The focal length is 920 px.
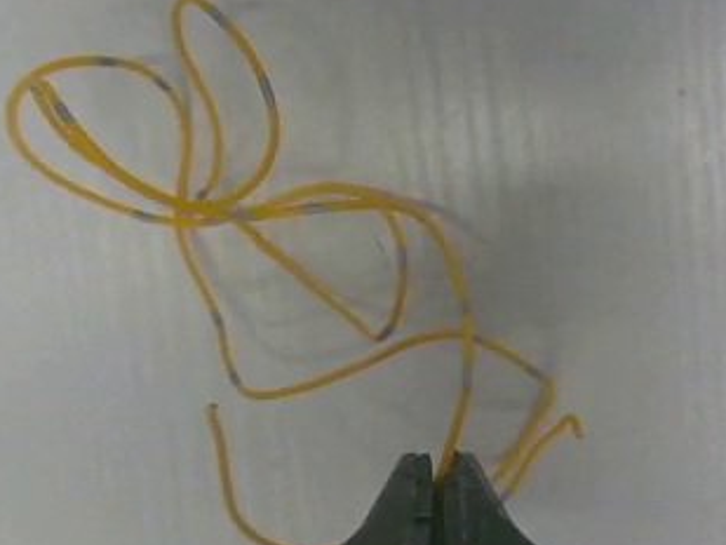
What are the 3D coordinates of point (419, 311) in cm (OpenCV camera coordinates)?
(1.1, 0.7, 16.9)

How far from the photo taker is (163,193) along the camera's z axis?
0.581ft

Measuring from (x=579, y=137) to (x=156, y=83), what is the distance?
0.252 feet

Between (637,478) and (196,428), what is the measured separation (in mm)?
87

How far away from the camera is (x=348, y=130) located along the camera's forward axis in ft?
0.55

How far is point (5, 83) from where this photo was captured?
18.1 cm

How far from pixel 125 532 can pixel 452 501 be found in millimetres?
100

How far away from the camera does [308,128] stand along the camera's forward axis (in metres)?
0.17

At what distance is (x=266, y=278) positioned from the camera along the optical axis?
0.17 metres

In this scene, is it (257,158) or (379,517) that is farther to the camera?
(257,158)

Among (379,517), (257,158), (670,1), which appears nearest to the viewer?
(379,517)

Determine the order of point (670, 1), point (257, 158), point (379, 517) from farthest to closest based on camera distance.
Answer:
point (257, 158), point (670, 1), point (379, 517)

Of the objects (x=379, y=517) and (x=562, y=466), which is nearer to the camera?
(x=379, y=517)

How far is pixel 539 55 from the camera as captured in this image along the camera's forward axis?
0.16 meters

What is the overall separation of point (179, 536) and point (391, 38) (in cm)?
10.7

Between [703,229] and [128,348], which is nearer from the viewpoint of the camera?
[703,229]

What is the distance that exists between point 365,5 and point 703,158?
0.06m

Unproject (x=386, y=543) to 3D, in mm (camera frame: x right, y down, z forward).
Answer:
(3, 31, 101)

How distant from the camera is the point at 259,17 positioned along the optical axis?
168 millimetres

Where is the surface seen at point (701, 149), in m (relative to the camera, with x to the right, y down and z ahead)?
(0.057, -0.021, 0.153)

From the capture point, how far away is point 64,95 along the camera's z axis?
0.586ft

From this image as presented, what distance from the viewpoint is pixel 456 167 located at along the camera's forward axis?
0.16 m

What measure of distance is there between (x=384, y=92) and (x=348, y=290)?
3.6 cm
